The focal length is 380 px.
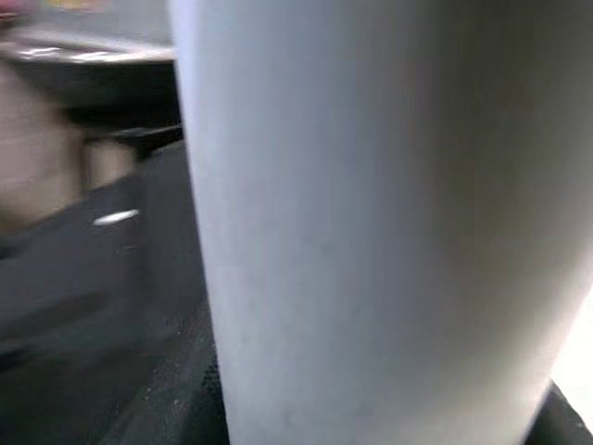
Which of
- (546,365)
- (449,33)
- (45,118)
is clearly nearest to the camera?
(449,33)

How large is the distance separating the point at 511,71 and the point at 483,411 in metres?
0.05

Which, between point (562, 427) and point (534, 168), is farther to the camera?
point (562, 427)

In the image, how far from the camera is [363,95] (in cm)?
4.0

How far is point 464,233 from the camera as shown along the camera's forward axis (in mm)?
45

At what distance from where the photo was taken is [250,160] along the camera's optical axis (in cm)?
4.5

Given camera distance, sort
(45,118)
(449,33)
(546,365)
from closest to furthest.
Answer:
(449,33)
(546,365)
(45,118)

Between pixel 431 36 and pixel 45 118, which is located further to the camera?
pixel 45 118

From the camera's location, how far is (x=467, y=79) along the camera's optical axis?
0.127ft

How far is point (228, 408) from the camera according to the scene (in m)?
0.07

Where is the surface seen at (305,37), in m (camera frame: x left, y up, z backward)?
(-0.001, 0.018, -0.038)

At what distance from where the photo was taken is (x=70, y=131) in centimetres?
84.1

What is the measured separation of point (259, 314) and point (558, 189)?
1.63 inches

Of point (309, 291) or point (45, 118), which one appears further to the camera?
point (45, 118)

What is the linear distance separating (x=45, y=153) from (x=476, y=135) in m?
1.05

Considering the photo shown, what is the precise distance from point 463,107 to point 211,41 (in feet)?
0.09

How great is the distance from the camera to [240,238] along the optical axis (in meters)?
0.05

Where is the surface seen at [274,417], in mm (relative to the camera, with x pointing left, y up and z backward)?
(4, -34, -63)

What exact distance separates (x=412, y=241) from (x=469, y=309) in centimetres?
1.3

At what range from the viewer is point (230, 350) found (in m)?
0.06

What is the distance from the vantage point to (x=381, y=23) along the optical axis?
3.8 cm

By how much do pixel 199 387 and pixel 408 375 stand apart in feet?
0.11

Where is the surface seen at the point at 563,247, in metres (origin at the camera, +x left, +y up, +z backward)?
(-0.034, -0.004, -0.047)
